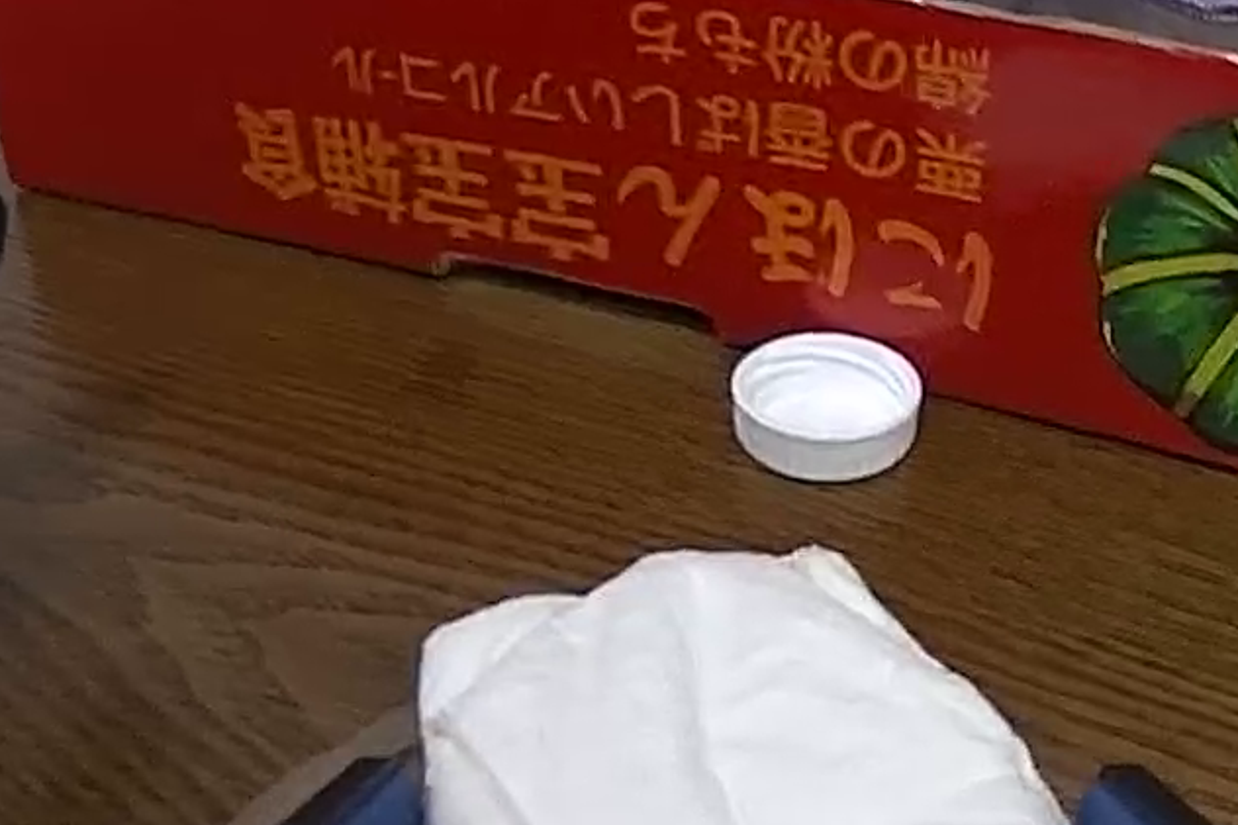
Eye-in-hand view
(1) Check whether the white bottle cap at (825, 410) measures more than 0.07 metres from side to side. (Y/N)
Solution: N
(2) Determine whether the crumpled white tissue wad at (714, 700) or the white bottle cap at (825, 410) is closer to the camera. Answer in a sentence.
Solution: In the comparison between the crumpled white tissue wad at (714, 700) and the white bottle cap at (825, 410), the closer to the camera is the crumpled white tissue wad.
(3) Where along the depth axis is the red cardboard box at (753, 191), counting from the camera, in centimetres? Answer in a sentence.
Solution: From the viewpoint of this photo, the red cardboard box at (753, 191) is 23.6 centimetres away.
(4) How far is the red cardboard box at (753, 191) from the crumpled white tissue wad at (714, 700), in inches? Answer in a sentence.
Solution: The Euclidean distance from the red cardboard box at (753, 191) to the crumpled white tissue wad at (714, 700) measures 4.3 inches.
